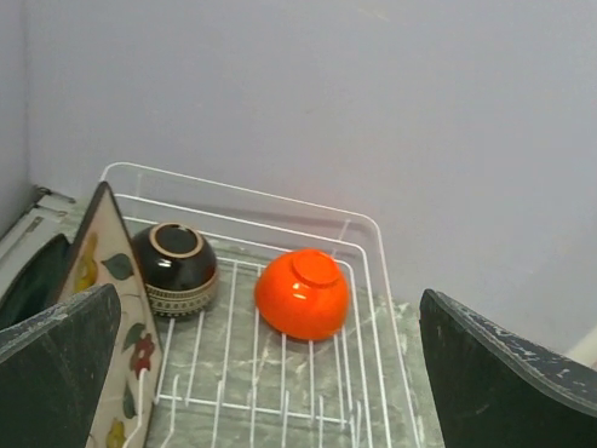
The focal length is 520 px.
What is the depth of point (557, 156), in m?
0.54
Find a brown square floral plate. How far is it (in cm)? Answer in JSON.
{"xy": [103, 265], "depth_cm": 37.5}
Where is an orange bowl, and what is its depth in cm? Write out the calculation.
Pixel: (303, 286)
Edges: (254, 294), (348, 294)
Apparent size = 348 - 254 = 94 px
Actual size ~ 10.2 cm
Depth = focal length * actual size / apparent size = 520 * 10.2 / 94 = 56.4 cm
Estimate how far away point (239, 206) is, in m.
0.64
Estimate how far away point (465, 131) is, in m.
0.54
